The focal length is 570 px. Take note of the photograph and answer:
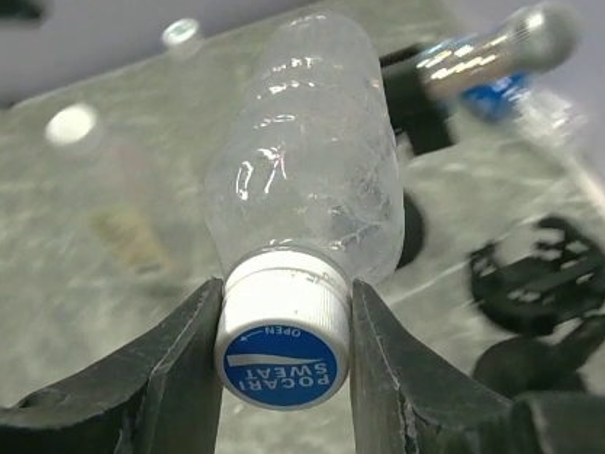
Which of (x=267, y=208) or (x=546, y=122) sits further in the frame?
(x=546, y=122)

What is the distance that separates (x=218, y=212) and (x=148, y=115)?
64.6 cm

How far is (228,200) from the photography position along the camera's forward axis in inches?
6.35

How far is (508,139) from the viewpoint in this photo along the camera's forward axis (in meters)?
0.70

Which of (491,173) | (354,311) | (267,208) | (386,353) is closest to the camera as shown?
(386,353)

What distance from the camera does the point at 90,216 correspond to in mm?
506

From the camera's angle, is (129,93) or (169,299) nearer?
(169,299)

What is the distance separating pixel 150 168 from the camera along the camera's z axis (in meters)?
0.53

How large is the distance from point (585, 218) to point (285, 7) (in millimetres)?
541

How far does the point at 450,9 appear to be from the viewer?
2.701 ft

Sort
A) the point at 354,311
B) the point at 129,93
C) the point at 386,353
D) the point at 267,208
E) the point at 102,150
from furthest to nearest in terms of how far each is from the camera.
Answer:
the point at 129,93 → the point at 102,150 → the point at 267,208 → the point at 354,311 → the point at 386,353

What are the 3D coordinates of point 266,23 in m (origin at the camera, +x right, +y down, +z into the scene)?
(-0.054, -0.300, 0.841)

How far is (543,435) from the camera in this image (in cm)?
3.2

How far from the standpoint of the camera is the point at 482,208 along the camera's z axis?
2.134 ft

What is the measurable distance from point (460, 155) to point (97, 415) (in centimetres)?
67.2

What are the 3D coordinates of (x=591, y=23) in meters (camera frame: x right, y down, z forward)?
(0.305, -0.215, 0.595)

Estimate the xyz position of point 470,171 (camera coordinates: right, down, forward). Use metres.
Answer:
(0.200, -0.066, 0.677)

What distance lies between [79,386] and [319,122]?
0.375 ft

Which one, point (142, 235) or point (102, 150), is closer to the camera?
point (102, 150)

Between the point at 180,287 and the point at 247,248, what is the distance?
1.637 ft

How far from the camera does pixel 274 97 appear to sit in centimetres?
18.5

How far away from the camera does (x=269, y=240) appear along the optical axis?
0.15 metres

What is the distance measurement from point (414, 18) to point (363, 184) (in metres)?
0.73
